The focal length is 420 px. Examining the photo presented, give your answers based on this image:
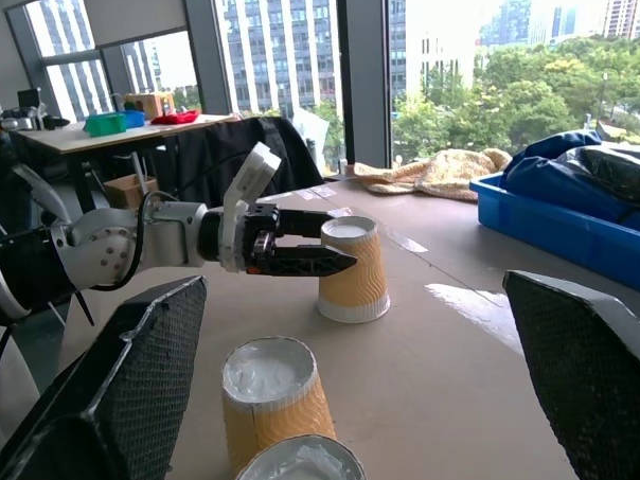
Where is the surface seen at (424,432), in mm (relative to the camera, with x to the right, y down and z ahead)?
(69, 127, 275)

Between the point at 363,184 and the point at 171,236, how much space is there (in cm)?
45.7

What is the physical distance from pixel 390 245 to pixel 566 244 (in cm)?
19.6

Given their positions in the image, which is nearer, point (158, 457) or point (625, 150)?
point (158, 457)

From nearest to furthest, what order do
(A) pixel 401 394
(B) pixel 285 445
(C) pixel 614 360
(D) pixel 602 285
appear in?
(C) pixel 614 360 < (B) pixel 285 445 < (A) pixel 401 394 < (D) pixel 602 285

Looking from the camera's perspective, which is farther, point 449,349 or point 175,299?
point 449,349

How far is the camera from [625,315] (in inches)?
2.74

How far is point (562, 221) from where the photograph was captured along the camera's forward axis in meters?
0.449

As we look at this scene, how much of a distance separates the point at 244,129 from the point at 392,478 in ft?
3.277

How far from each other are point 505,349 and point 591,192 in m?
0.211

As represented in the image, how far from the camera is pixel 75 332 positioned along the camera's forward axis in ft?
1.323

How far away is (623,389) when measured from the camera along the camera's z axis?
6.3cm

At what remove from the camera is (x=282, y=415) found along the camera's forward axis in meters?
0.211

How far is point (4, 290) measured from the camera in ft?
1.043

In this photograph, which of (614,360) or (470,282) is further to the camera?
(470,282)

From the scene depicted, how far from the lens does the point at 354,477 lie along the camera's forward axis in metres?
0.170

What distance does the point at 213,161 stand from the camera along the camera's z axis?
1118mm

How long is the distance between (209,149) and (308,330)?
2.780ft

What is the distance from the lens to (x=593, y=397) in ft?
0.227

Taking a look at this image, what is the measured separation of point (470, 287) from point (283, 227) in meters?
0.200

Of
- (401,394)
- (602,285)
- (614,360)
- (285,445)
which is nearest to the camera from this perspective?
(614,360)

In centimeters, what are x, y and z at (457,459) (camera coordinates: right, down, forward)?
(8.4, 13.4, 25.3)

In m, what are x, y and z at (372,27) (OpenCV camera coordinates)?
(0.158, -0.641, 1.255)
